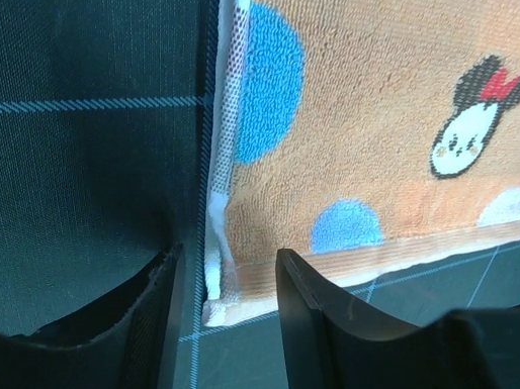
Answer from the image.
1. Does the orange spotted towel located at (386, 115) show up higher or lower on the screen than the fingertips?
higher
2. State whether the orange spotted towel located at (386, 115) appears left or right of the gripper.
right
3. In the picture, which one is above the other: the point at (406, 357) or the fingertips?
the fingertips
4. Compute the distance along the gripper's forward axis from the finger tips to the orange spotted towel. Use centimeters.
4.3
